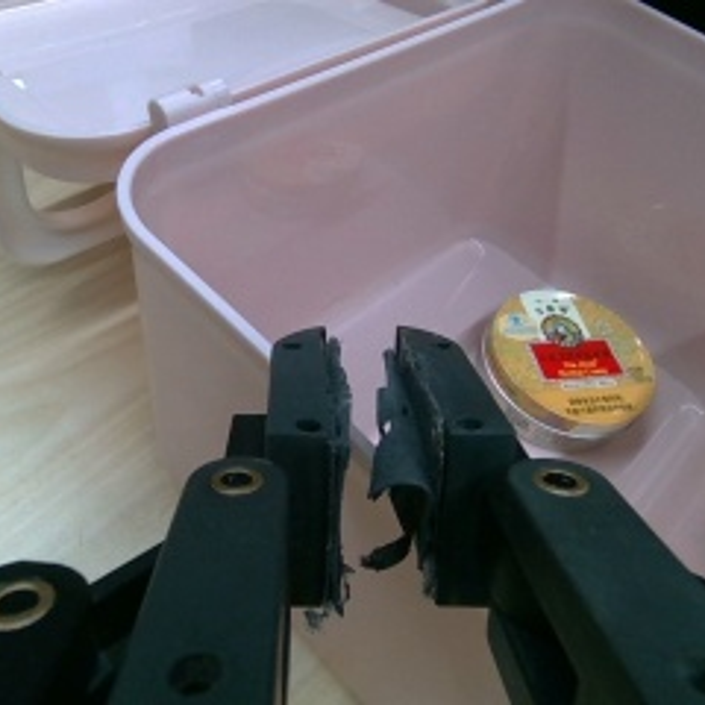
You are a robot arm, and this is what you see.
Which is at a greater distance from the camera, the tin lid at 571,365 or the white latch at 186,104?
tin lid

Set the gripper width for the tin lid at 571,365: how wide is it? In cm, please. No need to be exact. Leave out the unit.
7

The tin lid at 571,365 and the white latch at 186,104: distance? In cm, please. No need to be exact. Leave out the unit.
18

